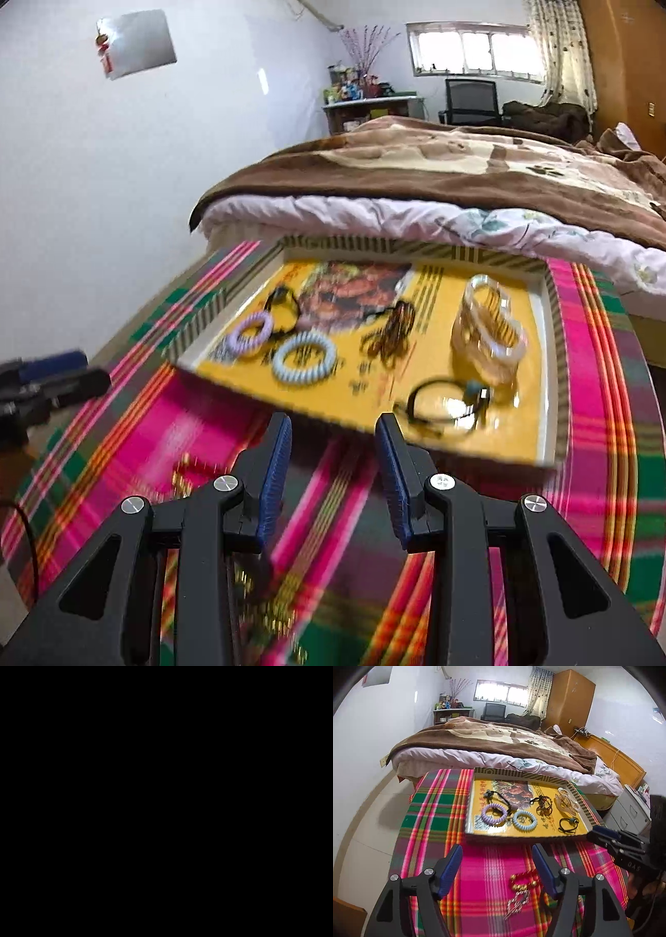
Q: Can you estimate how far the silver tassel at (518, 903) is from pixel (458, 839)?
A: 15.5 centimetres
Q: Distance from the plaid cloth at (433, 816) to pixel (407, 862)?
A: 11.3 centimetres
Q: Estimate the camera's range to the plaid cloth at (433, 816).
A: 25.1 centimetres
Q: Please identify which of pixel (552, 848) and the silver tassel at (518, 903) is nearest the camera.
A: the silver tassel at (518, 903)
Q: In this picture, how far from the camera is pixel (458, 839)?
A: 22.7 centimetres
Q: Pixel (531, 917) nearer to the lens than the brown blanket at (499, 741)? (Y/N)
A: Y
